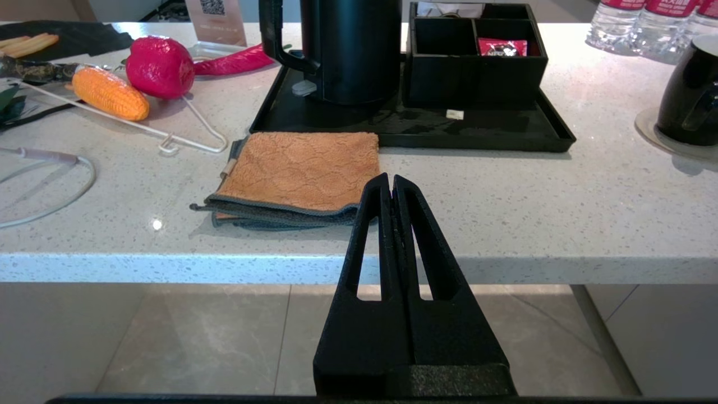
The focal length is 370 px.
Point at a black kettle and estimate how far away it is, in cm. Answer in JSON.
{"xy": [348, 63], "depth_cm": 43.8}
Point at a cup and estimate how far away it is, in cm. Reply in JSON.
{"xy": [686, 114], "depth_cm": 39.8}
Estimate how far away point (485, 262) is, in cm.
29.8
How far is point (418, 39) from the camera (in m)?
0.51
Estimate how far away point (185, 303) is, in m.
1.26
